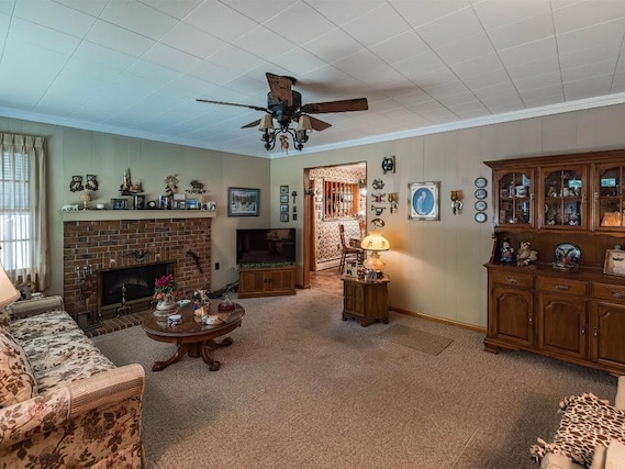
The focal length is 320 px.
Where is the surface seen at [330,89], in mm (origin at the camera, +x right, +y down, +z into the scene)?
(168, -1370, 3011)

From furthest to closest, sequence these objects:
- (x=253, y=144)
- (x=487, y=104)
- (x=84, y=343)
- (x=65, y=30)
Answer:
1. (x=253, y=144)
2. (x=487, y=104)
3. (x=84, y=343)
4. (x=65, y=30)

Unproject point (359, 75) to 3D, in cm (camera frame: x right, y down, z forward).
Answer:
(41, -136, 272)

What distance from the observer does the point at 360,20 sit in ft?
6.41

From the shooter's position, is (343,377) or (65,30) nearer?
(65,30)

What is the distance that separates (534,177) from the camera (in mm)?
3281

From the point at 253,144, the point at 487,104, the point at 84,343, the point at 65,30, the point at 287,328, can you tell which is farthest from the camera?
the point at 253,144

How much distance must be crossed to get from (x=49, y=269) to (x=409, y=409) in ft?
14.8

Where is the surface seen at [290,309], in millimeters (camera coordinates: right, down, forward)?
(-342, 1178, 5041)

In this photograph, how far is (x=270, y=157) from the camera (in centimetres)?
669

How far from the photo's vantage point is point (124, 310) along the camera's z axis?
471 cm

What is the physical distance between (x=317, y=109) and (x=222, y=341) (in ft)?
9.03

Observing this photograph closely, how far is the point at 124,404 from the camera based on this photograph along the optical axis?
189 cm

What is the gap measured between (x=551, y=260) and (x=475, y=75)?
2.24 meters

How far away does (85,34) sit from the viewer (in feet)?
7.15

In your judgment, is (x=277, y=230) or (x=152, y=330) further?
(x=277, y=230)

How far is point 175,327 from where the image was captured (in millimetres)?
3078

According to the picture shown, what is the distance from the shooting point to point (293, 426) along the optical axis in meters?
2.31

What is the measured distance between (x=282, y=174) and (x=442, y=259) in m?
3.62

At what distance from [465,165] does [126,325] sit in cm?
493

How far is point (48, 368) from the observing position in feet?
7.51

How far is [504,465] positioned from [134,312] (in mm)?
4776

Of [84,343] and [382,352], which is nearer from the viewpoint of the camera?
[84,343]
